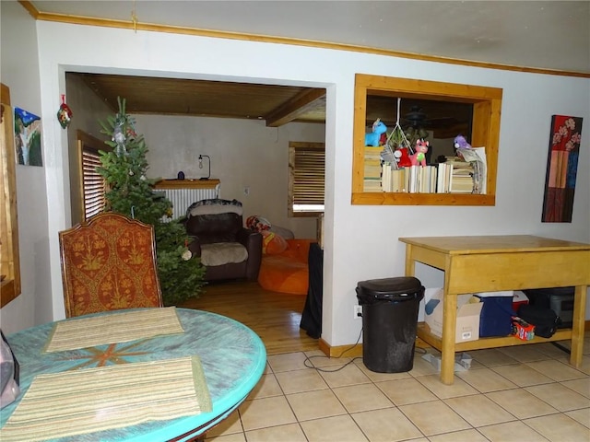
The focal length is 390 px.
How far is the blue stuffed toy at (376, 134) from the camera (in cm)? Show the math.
Opposite edges: (379, 119), (366, 146)
Real size ≈ 24.2 cm
Size in pixels = √((379 − 366)² + (146 − 119)²) = 30 px
Distance = focal length × real size / size in pixels = 390 × 24.2 / 30 = 314.6 cm
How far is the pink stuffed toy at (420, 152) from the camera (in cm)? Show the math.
Opposite edges: (420, 139), (417, 165)
Real size ≈ 21.9 cm
Size in pixels = √((420 − 417)² + (165 − 139)²) = 26 px
Distance = focal length × real size / size in pixels = 390 × 21.9 / 26 = 328.5 cm
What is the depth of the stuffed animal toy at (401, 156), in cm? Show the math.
Opposite edges: (401, 147), (404, 167)
Real size ≈ 15.7 cm
Size in pixels = √((404 − 401)² + (167 − 147)²) = 20 px
Distance = focal length × real size / size in pixels = 390 × 15.7 / 20 = 306.1 cm
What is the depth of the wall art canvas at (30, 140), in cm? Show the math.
Opposite edges: (26, 110), (29, 166)
Real size ≈ 29.9 cm
Size in pixels = √((29 − 26)² + (166 − 110)²) = 56 px
Distance = focal length × real size / size in pixels = 390 × 29.9 / 56 = 208.2 cm
